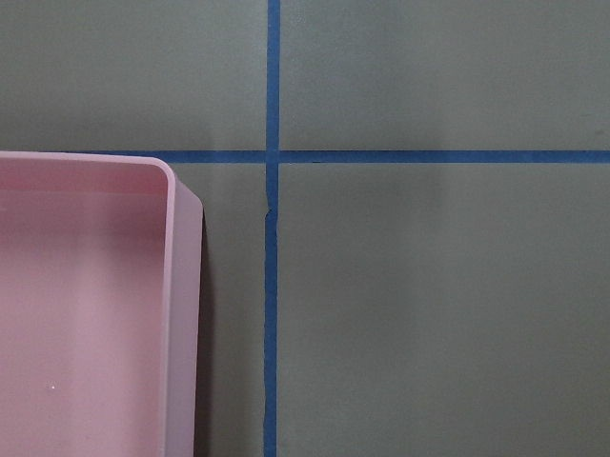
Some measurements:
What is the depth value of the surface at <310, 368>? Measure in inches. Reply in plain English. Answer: I'd say 13.7 inches.
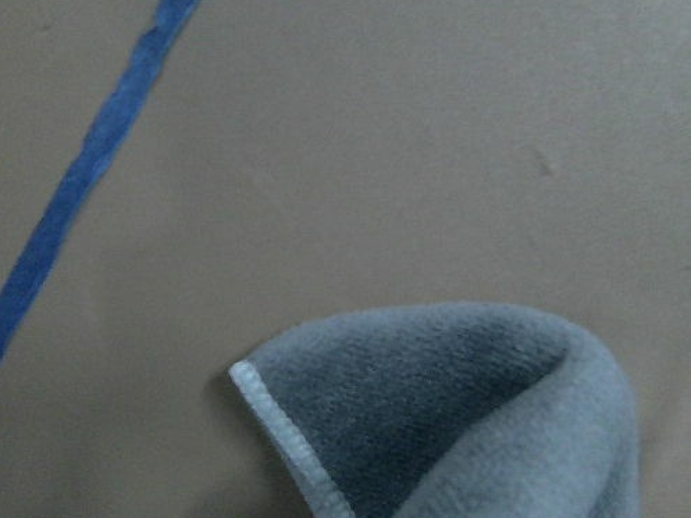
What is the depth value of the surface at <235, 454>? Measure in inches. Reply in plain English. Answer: I'd say 7.3 inches.
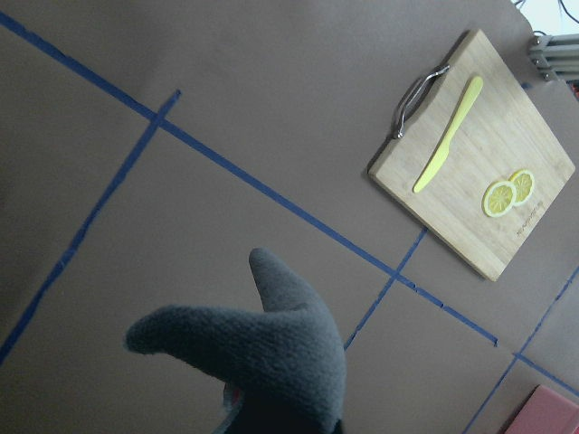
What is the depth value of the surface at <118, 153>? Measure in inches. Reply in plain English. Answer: I'd say 16.8 inches.
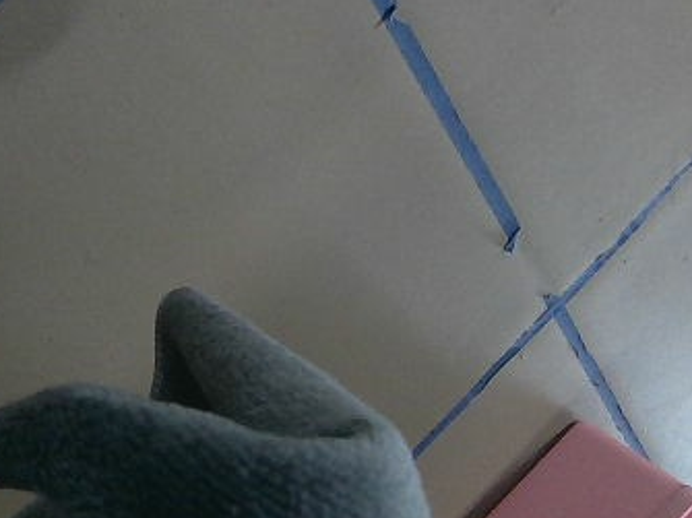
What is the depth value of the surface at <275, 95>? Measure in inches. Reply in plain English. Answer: I'd say 15.8 inches.
